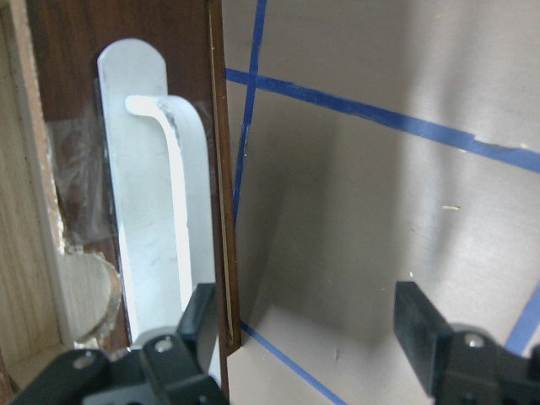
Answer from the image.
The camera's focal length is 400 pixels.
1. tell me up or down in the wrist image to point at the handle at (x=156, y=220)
Up.
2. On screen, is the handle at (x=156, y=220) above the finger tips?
Yes.
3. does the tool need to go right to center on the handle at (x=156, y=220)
No.
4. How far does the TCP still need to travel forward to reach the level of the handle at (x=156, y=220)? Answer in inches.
About 0.4 inches.
